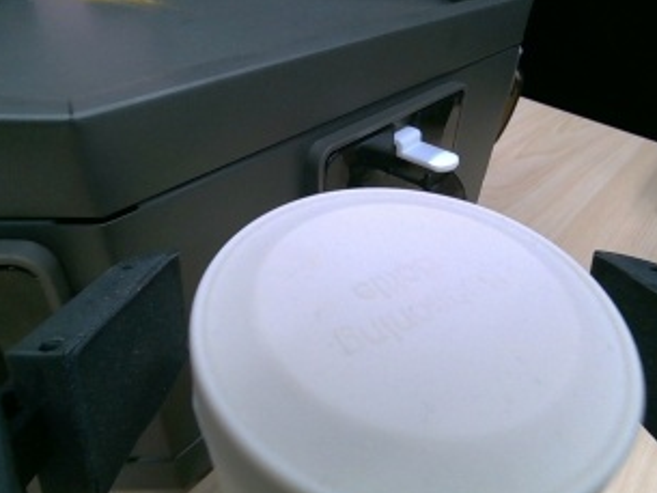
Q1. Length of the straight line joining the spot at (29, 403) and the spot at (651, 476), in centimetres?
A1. 23

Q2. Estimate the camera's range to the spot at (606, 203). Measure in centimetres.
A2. 37

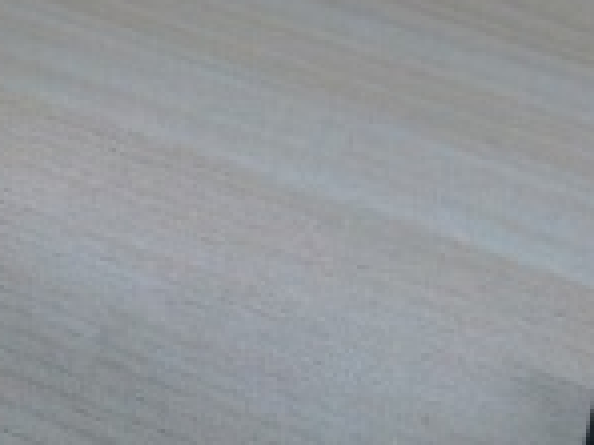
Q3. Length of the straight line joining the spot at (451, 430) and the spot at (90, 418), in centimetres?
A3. 3

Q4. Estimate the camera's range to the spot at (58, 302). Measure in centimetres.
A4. 7

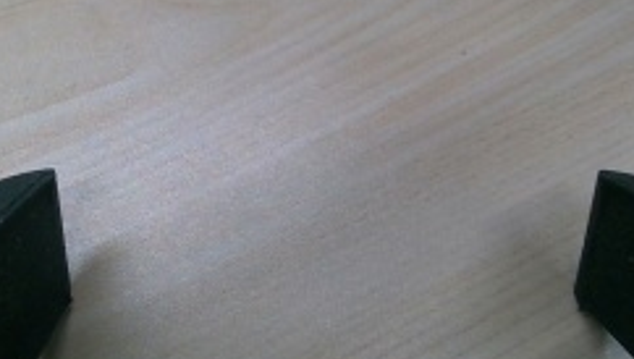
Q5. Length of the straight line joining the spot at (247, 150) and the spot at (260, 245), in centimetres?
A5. 2

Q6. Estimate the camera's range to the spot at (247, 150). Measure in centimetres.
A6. 11

